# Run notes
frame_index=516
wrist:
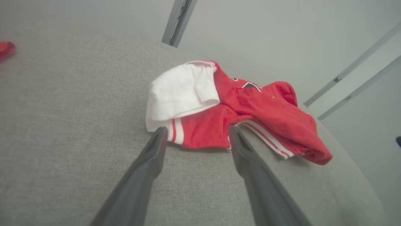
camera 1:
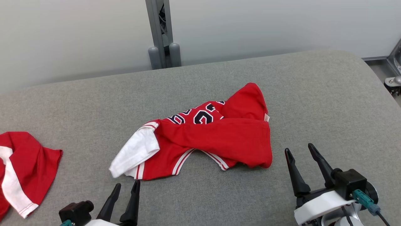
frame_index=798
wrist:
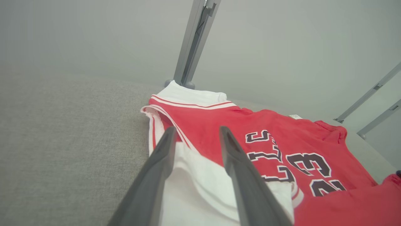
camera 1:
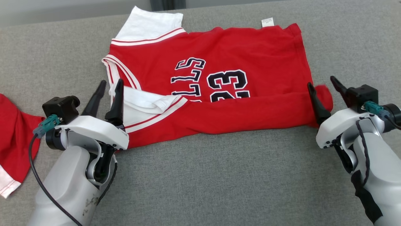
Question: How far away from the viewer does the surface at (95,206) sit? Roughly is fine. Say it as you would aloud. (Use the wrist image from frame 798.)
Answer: four inches

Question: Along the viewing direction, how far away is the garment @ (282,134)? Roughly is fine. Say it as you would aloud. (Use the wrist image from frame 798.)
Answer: ten inches

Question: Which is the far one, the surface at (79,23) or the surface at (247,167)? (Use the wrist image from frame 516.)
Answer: the surface at (79,23)

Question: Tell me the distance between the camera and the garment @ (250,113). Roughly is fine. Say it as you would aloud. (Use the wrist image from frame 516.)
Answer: nine inches

